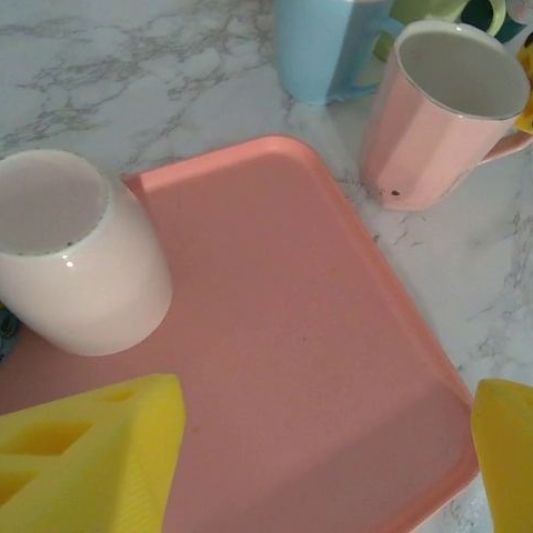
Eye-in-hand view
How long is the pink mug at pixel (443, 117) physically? 0.122 meters
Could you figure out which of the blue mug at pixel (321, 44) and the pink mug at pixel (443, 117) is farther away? the blue mug
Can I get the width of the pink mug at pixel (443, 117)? 0.080 meters
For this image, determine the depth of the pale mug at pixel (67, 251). 0.165 meters
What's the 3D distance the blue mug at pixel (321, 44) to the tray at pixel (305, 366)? 0.217 meters
